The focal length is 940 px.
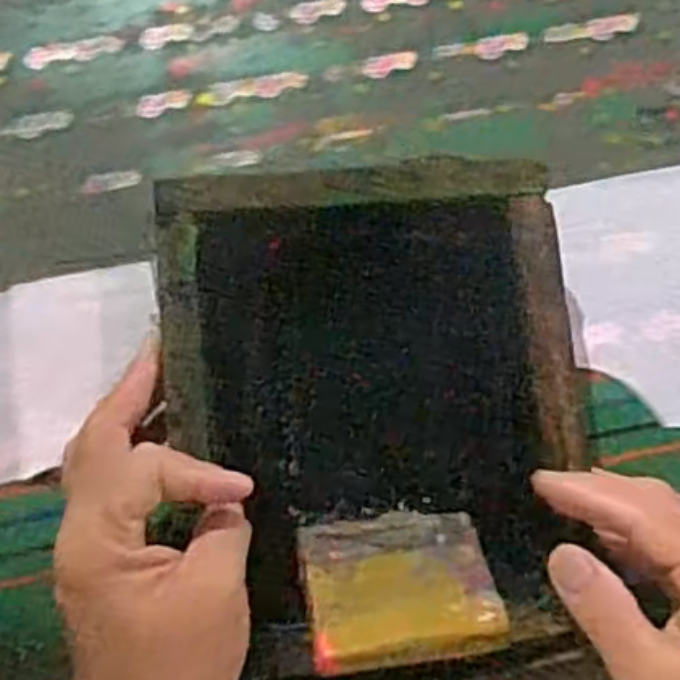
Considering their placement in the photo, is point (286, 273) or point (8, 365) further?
point (8, 365)

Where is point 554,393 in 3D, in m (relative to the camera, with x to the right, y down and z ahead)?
(0.111, 0.026, 0.491)

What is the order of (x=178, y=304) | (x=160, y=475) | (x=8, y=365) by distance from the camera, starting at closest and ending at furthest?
1. (x=160, y=475)
2. (x=178, y=304)
3. (x=8, y=365)

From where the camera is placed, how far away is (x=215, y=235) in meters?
0.474

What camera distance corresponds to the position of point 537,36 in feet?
1.981

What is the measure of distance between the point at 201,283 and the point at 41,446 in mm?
149

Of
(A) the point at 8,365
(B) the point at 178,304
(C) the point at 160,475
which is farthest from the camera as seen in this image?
(A) the point at 8,365

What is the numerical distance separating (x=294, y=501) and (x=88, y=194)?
231mm

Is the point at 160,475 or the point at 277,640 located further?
the point at 277,640

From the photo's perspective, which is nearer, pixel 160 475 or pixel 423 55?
pixel 160 475

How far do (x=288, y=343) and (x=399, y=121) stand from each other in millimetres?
179

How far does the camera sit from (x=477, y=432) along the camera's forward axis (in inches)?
19.60

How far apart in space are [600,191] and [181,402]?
11.23 inches

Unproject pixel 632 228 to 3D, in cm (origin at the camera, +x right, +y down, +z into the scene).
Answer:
(17.8, -6.8, 56.4)

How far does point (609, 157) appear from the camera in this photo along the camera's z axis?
57.6cm

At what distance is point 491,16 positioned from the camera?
608 millimetres

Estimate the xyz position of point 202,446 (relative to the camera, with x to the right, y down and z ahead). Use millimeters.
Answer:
(-67, 51, 475)

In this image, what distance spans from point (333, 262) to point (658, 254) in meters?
0.205

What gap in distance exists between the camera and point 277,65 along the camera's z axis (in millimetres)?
603

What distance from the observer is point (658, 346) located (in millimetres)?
546

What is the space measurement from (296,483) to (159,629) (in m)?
0.109

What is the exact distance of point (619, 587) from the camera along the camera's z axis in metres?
0.396

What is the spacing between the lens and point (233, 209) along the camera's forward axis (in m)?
0.476
